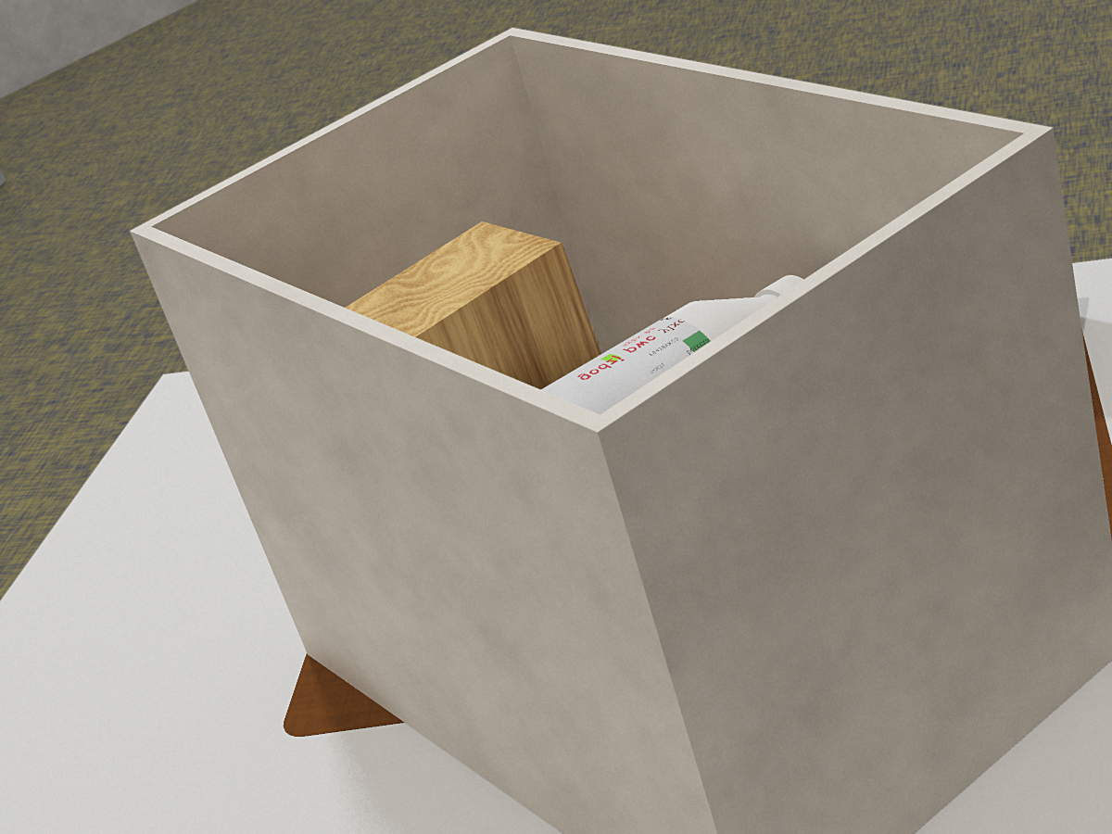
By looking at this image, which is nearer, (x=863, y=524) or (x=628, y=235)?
(x=863, y=524)

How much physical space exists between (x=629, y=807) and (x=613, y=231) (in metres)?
0.294

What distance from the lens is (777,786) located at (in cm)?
62.7

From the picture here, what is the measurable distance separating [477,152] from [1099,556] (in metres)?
0.323

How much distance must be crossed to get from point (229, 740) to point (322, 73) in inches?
109.06

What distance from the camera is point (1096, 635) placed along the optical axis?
0.719 metres

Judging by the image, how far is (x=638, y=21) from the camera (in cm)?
327.1

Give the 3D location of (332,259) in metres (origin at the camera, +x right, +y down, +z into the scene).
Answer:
(-0.096, -0.067, 0.817)

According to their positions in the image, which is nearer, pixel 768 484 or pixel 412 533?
pixel 768 484

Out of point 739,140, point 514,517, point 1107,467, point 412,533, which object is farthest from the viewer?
point 1107,467

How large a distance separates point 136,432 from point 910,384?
0.608 m

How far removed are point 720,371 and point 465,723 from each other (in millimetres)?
247

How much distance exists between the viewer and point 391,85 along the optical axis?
10.913 feet

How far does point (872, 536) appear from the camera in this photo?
623 mm

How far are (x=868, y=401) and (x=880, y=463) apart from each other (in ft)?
0.078

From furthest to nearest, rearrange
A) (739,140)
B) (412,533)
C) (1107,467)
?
(1107,467) > (739,140) > (412,533)

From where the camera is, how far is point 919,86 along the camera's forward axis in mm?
2734

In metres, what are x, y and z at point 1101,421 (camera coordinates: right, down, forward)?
(0.246, 0.002, 0.863)

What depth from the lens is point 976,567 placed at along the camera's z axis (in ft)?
2.171

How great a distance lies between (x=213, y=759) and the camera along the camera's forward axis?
0.825 m

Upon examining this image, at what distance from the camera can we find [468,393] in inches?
23.28

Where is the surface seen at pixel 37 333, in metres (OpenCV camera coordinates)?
(-0.764, -0.124, 2.817)

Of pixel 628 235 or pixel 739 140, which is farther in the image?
pixel 628 235
